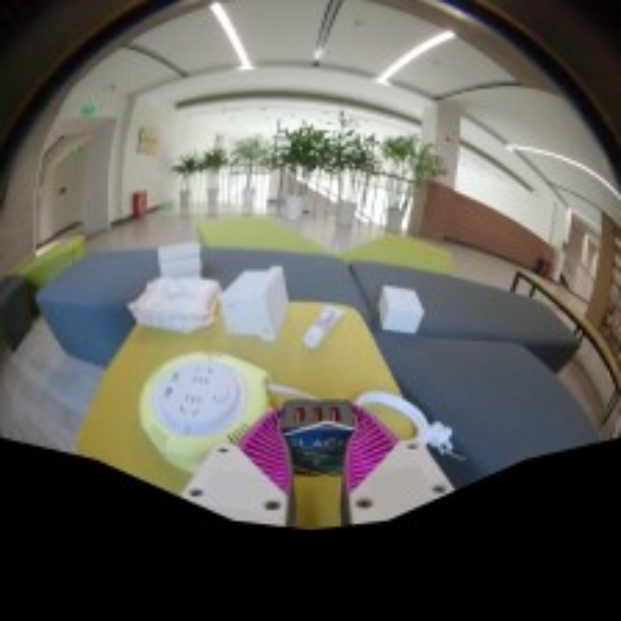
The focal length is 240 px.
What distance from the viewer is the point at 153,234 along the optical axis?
2685 millimetres

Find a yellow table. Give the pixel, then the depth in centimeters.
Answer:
[278, 356], 32.2 centimeters

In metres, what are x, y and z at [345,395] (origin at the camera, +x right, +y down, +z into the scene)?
(0.041, 0.102, 0.277)

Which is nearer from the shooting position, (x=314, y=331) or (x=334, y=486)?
(x=334, y=486)

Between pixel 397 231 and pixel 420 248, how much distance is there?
329.1cm

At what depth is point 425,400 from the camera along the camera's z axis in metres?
0.33

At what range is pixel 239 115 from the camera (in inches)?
181.70

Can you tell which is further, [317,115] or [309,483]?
[317,115]

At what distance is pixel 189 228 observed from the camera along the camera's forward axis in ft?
9.71

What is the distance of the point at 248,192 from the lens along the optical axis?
4.87 metres

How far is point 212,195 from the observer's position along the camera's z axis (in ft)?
15.95

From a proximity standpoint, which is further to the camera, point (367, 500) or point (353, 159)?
point (353, 159)

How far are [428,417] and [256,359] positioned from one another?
0.26m

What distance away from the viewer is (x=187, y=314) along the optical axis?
12.93 inches

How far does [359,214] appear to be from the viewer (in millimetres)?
4549

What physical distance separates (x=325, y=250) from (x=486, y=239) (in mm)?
5225

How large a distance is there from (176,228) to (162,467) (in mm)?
3546

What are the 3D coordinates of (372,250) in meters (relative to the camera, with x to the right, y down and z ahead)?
(0.286, -0.273, 1.074)
